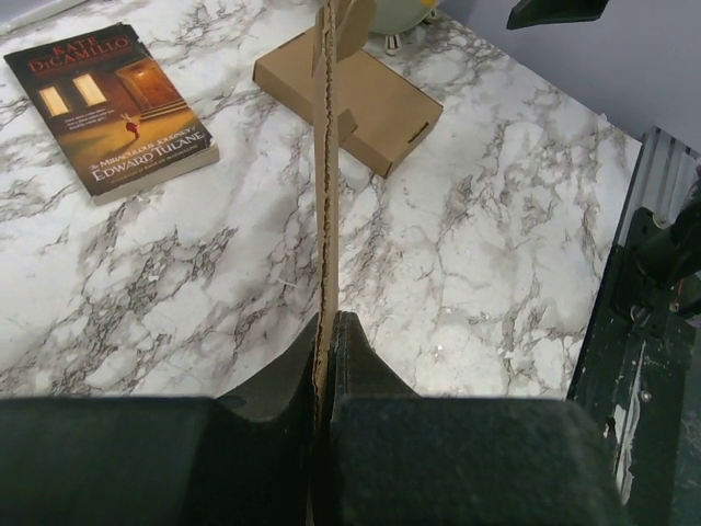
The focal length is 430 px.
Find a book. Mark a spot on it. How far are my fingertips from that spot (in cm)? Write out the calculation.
Where the fingertips would meet: pixel (333, 322), depth ≈ 14.9 cm
Book: pixel (117, 117), depth ≈ 42.9 cm
Ahead = object depth − fingertip depth = 42.9 − 14.9 = 28.0 cm
Right of the fingertips ≈ -23.2 cm
Down from the fingertips ≈ -17.1 cm
Total distance = √(ahead² + right² + down²) = √(28.0² + (-23.2)² + (-17.1)²) = 40.2 cm
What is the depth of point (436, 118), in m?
0.545
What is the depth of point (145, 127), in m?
0.431
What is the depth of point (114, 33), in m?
0.469
